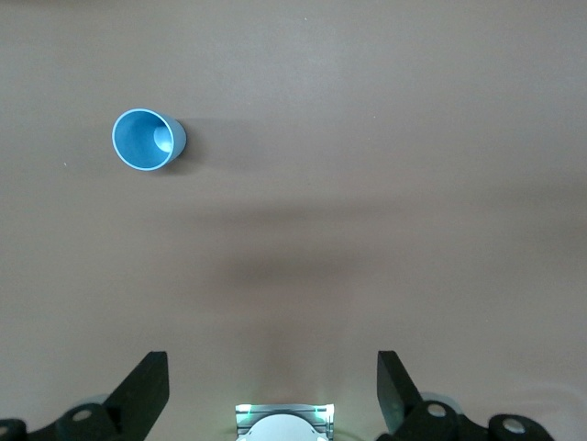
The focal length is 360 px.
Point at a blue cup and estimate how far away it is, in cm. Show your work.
Position in the image: (148, 137)
Endpoints: (138, 169), (156, 112)
Apparent size = √((156 − 138)² + (169 − 112)²) = 60 px
Actual size ≈ 8.6 cm
Depth = focal length × actual size / apparent size = 360 × 8.6 / 60 = 51.6 cm
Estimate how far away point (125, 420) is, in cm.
11.4
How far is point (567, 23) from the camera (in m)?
0.52
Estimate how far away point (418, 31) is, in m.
0.52
